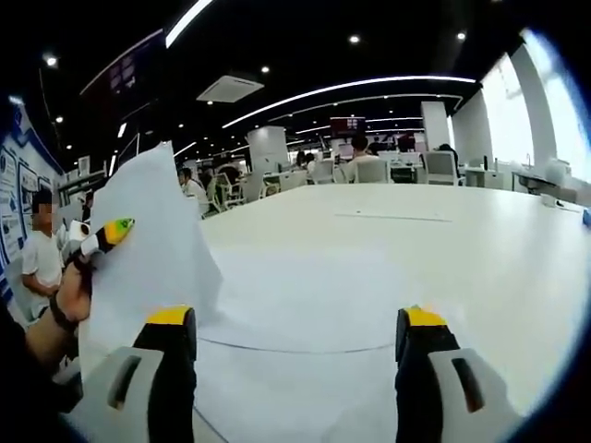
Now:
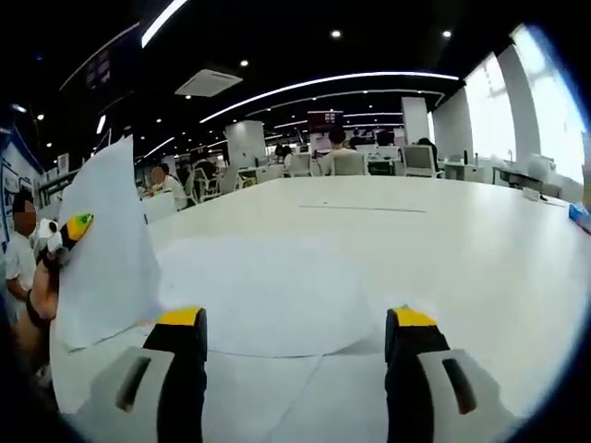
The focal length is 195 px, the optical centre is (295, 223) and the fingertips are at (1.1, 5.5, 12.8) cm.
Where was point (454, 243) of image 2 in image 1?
[477, 250]
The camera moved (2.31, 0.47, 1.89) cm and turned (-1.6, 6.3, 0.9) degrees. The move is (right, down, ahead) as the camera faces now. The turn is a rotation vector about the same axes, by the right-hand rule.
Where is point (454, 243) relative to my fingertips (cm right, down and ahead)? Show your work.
Match in image 1: (477, 250)
Lens distortion: too large to triangulate
Estimated depth ≈ 21.0 cm
Right of the camera ≈ 22.8 cm
Down from the camera ≈ 2.8 cm
From the fingertips = (right, down, depth) - fingertips = (22.8, 2.8, 21.0) - (1.1, 5.5, 12.8) = (21.7, -2.7, 8.2) cm
Between the fingers? no
